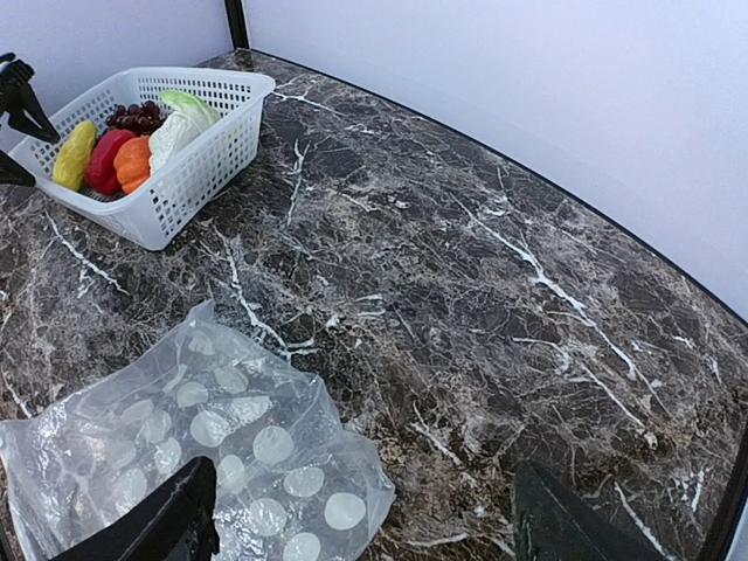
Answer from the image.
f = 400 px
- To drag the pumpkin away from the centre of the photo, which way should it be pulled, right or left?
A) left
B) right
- A) left
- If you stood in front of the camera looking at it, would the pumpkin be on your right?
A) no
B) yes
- B) yes
